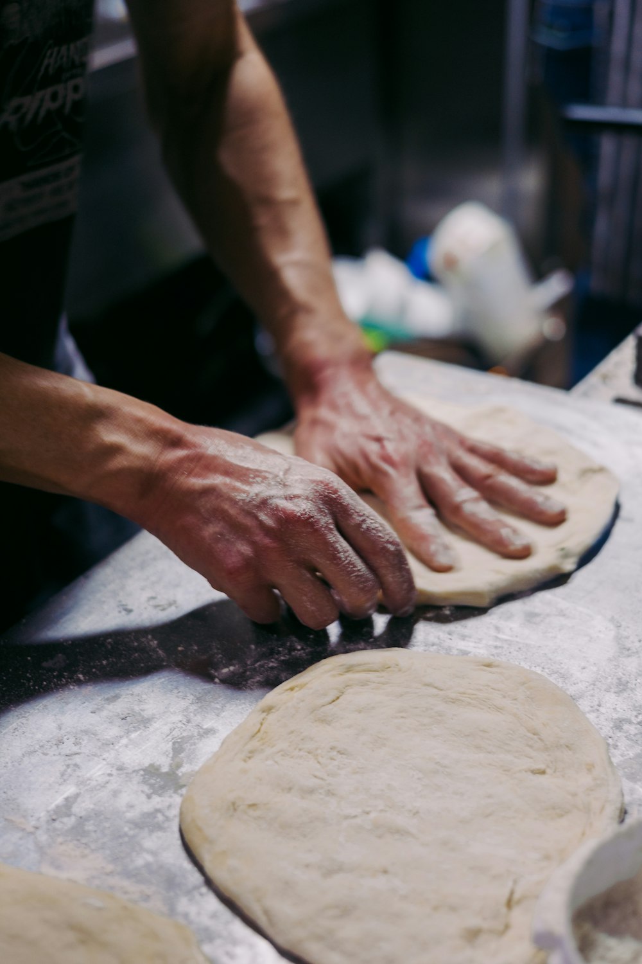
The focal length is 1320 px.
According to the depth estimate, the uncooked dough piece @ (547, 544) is 85 centimeters from the camera.
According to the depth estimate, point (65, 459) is 78 centimeters from the camera.
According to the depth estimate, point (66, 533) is 99 centimeters from the camera.
